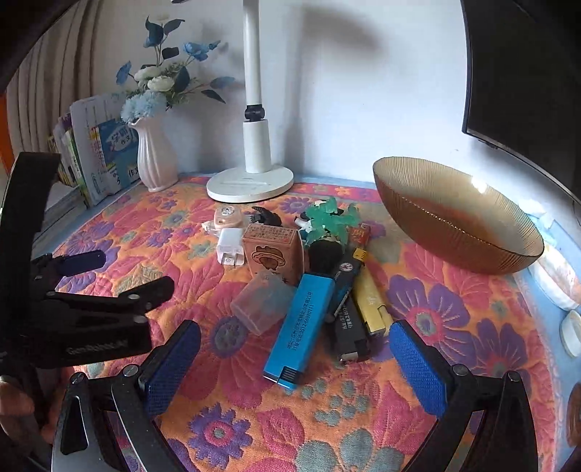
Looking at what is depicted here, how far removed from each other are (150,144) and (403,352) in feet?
1.65

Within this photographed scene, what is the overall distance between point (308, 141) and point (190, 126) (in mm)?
299

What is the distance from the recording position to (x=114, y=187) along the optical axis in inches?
17.73

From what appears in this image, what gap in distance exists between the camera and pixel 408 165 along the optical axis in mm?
321

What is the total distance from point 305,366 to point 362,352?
4.0 centimetres

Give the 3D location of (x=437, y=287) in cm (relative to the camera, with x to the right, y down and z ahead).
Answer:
(14.8, 3.1, 19.3)

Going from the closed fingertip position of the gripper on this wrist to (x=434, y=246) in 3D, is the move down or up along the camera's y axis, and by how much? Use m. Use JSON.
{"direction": "up", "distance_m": 0.048}

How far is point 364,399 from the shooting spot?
120mm

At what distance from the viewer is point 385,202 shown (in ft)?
0.76

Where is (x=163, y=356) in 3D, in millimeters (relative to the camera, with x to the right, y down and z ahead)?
(-51, 39, 71)

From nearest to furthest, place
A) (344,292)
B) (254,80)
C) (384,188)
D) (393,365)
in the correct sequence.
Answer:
(393,365)
(344,292)
(384,188)
(254,80)

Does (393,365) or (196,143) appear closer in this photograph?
(393,365)

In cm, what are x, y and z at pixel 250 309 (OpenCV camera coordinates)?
(-2.9, 3.5, 14.7)

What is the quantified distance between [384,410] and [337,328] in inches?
2.74

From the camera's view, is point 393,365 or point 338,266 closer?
point 393,365

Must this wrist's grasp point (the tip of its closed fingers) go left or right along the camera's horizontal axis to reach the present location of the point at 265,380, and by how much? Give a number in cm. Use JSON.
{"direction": "left", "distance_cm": 2.0}

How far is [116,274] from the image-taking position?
0.681 feet

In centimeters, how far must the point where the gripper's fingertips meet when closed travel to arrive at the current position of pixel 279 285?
3.8

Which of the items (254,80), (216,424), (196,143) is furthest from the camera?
(196,143)

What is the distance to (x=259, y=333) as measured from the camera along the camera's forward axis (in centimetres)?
15.2

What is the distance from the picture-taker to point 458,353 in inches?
5.31

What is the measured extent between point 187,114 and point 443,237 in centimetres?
57.0

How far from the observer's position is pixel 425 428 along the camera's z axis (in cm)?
9.4

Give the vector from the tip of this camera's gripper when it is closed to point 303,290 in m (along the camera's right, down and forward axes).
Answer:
(0.006, -0.014, 0.026)

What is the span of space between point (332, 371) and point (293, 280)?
82 millimetres

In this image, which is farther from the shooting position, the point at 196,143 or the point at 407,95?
the point at 196,143

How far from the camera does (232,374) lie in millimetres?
136
